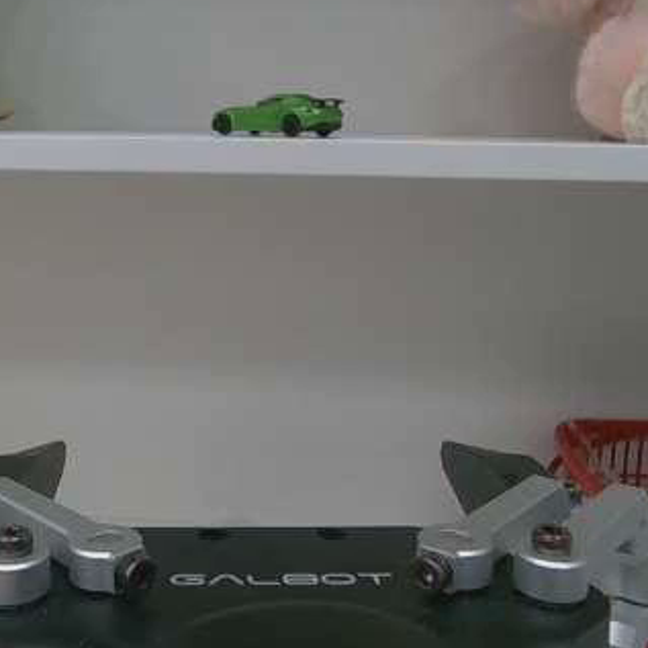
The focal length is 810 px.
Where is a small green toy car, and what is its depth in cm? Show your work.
Position in the image: (276, 117)
Edge pixels: (215, 114), (342, 117)
Apparent size = sqrt((342 - 215)^2 + (117 - 114)^2) = 127 px
True size: about 7.7 cm
Distance from the camera = focal length * true size / apparent size = 810 * 7.7 / 127 = 49.1 cm
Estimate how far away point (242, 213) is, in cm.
66.1
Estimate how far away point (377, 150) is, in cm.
40.8
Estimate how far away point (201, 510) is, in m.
0.71
